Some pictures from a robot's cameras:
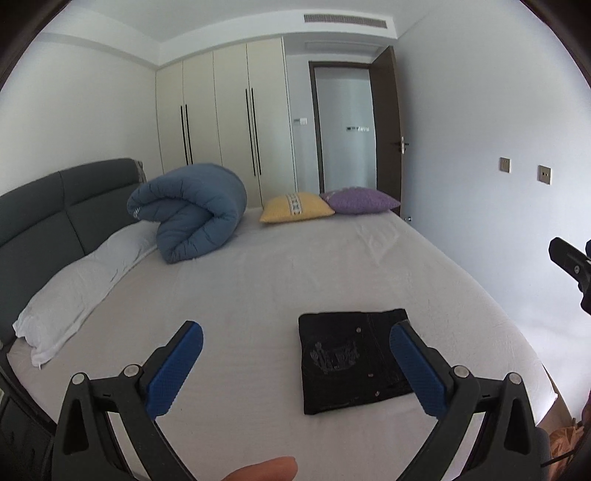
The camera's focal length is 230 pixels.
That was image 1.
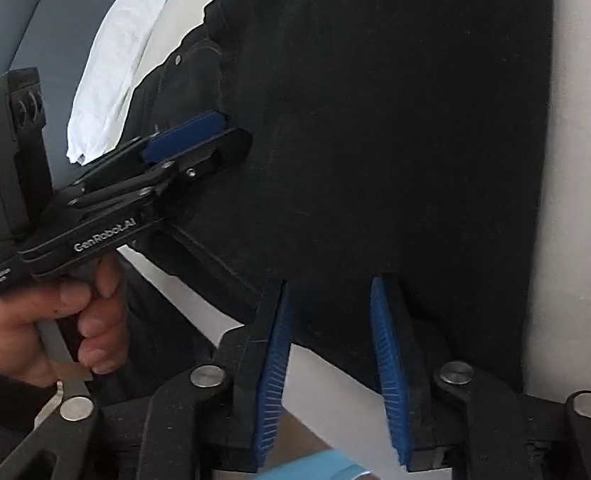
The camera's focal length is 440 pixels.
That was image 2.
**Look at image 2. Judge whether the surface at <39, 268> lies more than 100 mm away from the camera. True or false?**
true

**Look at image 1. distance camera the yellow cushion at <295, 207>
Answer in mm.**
1251 mm

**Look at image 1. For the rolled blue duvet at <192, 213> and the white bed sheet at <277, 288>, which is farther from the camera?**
the rolled blue duvet

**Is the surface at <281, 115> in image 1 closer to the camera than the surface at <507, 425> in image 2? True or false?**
false

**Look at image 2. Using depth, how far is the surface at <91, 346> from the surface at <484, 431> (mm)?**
305 mm

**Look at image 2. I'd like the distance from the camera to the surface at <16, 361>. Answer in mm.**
288 mm

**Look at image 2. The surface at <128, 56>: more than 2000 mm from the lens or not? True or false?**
false

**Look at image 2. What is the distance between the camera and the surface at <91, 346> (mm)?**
300 mm

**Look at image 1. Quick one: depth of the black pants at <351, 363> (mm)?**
433 mm

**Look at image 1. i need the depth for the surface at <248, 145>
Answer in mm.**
2242 mm

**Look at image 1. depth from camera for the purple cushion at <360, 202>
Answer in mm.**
1239 mm

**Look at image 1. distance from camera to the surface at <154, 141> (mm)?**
2005 mm

